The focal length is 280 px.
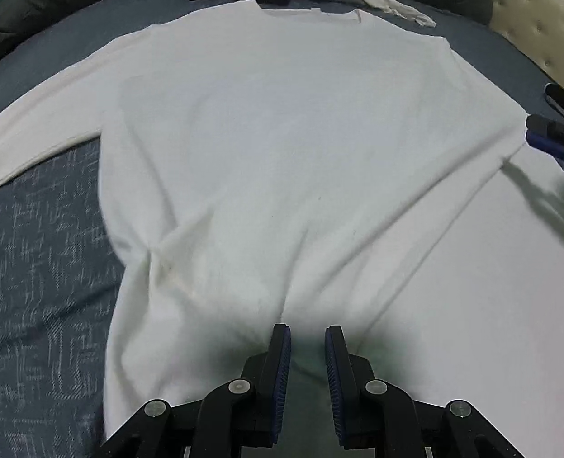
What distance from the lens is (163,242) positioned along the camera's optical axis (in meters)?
0.124

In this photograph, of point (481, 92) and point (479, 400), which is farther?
point (481, 92)

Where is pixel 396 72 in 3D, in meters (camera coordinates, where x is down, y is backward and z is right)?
(-0.162, -0.233, 0.110)

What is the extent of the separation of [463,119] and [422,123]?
66 millimetres

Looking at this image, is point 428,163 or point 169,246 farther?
point 428,163

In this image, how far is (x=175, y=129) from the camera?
157mm

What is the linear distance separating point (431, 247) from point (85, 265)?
18.8 centimetres

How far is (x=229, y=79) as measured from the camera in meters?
0.189

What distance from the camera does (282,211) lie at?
13.8cm

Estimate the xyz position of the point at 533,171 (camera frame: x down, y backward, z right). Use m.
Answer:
(-0.071, -0.199, 0.259)

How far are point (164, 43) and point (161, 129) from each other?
150 millimetres

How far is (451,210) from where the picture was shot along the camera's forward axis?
0.154 m

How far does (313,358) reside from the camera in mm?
110

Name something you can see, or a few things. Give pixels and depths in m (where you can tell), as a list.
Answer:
- bed (20, 277)
- white shirt (305, 168): 0.153 m

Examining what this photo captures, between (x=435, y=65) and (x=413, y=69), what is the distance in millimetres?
63

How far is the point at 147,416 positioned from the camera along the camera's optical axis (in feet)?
0.196

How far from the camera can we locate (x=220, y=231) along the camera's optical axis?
130 mm
